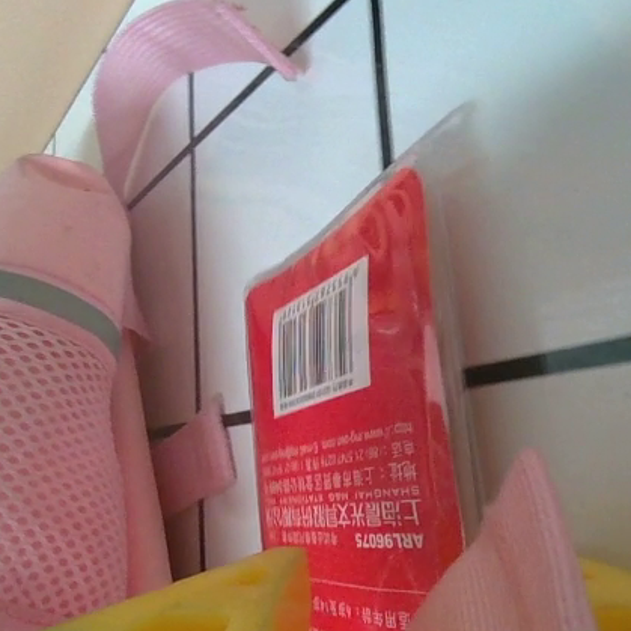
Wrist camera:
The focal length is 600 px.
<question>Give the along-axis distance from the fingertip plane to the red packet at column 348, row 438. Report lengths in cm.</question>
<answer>around 3.3 centimeters</answer>
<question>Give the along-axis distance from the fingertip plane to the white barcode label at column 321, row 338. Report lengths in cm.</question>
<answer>around 5.2 centimeters</answer>
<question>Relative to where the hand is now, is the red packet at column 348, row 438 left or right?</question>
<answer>left</answer>
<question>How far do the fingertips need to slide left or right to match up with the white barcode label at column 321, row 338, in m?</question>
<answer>left by 0.018 meters</answer>
